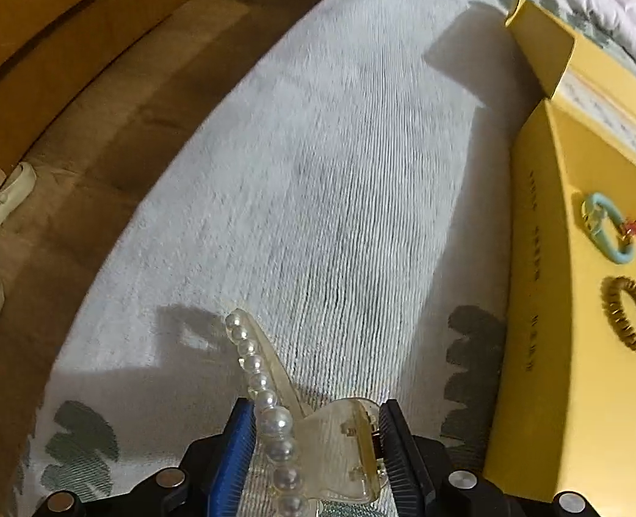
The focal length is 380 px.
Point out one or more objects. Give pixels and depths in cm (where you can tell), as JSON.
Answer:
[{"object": "dark coil hair tie", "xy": [630, 314]}, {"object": "yellow box", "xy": [608, 436], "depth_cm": 15.0}, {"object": "light-blue ring", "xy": [608, 225]}]

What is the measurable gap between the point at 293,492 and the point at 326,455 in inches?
0.63

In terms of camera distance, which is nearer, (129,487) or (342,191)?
(129,487)

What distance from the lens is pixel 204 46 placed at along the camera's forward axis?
0.904 metres

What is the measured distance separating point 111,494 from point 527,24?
0.487 m

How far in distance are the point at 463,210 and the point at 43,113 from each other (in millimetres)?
786

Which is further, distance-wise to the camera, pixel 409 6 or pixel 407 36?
pixel 409 6

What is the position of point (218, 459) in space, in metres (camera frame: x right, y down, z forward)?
(-0.024, 0.046, 0.077)

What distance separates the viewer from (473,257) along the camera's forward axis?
7.29 inches

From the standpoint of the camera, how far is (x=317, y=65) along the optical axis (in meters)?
0.263

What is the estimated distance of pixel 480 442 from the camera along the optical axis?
14.4 cm

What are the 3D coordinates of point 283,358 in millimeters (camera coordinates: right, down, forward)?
(-14, 41, 151)

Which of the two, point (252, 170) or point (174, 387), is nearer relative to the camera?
point (174, 387)

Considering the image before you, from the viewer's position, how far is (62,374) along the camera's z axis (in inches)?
5.96

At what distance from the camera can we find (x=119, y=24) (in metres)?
0.654

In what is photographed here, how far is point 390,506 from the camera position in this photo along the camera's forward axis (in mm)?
125

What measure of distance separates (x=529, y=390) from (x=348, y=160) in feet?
0.486

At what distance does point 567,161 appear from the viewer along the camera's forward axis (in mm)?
240
